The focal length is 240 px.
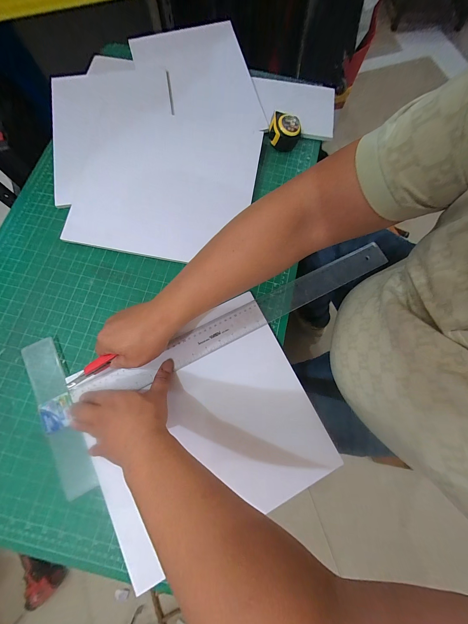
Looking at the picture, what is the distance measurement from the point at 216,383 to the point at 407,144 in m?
0.37

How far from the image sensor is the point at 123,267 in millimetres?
444

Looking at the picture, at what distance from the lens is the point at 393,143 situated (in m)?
0.20

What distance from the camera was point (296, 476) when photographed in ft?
1.23

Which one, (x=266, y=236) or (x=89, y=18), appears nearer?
(x=266, y=236)

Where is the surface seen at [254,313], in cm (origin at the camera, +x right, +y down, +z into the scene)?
(3.7, 0.1, 42.4)

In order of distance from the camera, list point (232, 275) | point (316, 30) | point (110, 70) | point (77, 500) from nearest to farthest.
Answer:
point (232, 275) < point (77, 500) < point (110, 70) < point (316, 30)

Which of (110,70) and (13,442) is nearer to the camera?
(13,442)

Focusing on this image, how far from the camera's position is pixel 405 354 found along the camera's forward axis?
0.24 m

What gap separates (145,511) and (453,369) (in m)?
0.30

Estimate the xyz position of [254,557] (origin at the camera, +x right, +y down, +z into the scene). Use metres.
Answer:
(0.015, 0.179, 0.176)

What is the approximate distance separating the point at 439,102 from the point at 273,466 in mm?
461

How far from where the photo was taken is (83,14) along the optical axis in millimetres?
575

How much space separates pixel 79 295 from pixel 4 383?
0.18 m

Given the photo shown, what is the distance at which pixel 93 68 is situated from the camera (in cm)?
54.0

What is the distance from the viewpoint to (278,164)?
0.51m

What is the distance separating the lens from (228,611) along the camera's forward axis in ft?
0.53

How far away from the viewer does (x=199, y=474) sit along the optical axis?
0.24 m

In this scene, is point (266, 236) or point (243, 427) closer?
point (266, 236)

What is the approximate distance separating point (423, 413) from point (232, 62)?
2.639ft

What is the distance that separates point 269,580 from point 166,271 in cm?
41.2

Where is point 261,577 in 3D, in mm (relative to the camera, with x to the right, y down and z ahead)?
(19, 183, 166)

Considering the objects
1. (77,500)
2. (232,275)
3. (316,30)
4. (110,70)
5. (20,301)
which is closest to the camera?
(232,275)
